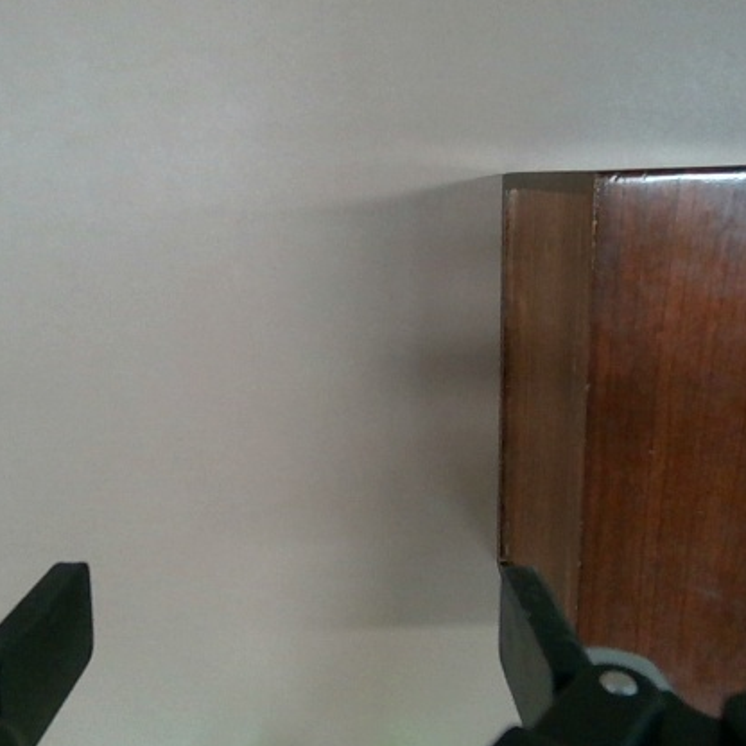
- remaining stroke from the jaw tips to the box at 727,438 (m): 0.22
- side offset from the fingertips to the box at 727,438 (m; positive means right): +0.22
